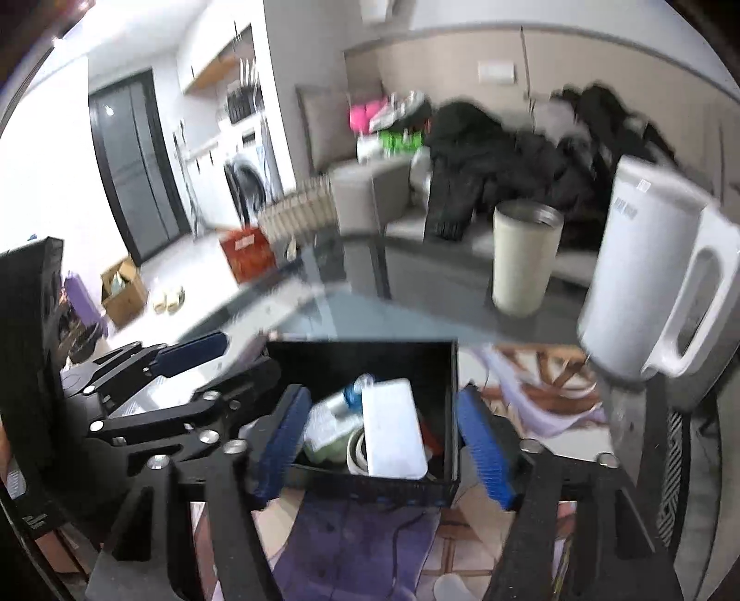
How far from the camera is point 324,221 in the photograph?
3.657ft

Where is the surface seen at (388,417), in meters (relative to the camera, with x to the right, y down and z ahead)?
(0.004, 0.071, 0.202)

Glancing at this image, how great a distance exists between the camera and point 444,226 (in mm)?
704

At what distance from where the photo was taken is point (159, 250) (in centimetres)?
225.3

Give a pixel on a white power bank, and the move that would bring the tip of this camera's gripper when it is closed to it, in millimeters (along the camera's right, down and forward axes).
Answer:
(393, 427), offset (7, 40, 65)

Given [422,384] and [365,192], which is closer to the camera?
[422,384]

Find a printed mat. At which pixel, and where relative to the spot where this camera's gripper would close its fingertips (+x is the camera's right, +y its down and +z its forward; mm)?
(550,388), offset (170, 33, 121)

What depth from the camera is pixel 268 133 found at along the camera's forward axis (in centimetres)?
116.2

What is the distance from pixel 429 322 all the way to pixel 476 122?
885 millimetres

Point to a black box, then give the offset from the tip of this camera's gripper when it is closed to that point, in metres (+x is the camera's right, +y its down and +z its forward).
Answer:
(370,364), offset (-0.013, 0.002, 0.120)

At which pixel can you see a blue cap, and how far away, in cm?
(353, 395), 23.7 cm

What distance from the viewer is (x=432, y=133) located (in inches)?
36.12

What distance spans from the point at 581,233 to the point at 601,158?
0.767ft

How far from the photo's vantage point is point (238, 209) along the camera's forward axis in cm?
158.0

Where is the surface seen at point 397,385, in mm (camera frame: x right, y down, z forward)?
(11, 52, 223)

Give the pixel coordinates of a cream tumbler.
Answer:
[525, 257]

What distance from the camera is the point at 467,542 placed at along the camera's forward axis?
15.7 centimetres

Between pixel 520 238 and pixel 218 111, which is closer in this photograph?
pixel 520 238

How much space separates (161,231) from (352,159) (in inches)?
92.74

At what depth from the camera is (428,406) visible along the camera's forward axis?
0.238 metres

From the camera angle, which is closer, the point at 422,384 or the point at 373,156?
the point at 422,384

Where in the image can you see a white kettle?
(656, 273)

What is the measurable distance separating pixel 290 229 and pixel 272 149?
57.3cm
